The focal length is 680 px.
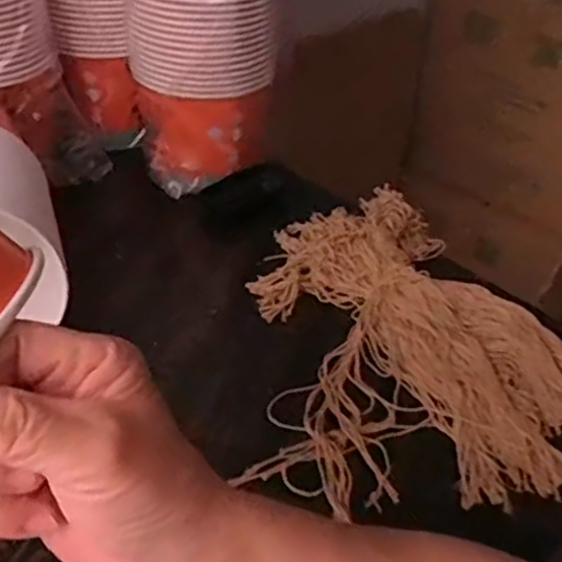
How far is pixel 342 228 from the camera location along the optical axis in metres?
0.725

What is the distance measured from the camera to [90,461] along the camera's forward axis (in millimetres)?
234

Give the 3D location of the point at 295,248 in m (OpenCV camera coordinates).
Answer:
(0.016, -0.035, 0.720)

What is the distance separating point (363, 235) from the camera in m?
0.699

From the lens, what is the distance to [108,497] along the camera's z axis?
23.7 cm

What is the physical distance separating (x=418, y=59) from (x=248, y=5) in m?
0.848

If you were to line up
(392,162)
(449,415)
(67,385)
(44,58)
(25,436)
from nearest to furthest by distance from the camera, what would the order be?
(25,436), (67,385), (449,415), (44,58), (392,162)

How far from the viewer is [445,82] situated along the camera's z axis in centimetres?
140.6

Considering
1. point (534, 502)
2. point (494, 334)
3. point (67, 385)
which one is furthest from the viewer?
point (494, 334)

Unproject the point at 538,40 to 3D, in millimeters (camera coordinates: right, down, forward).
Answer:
(448, -419, 1157)

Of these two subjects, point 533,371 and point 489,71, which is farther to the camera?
point 489,71

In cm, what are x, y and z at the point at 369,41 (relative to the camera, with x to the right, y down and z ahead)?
(19.9, -53.7, 149.4)

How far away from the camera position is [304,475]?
530 millimetres

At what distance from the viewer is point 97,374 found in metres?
0.255

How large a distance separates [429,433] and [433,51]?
1.062m

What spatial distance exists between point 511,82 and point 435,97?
0.203 m

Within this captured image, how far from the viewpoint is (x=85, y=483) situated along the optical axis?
0.235 m

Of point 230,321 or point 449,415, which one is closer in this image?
point 449,415

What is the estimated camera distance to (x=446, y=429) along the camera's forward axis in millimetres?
543

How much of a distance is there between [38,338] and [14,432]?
0.129 ft

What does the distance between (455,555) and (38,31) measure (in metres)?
0.651

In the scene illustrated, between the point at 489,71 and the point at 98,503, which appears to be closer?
the point at 98,503

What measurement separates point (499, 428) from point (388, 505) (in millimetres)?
110
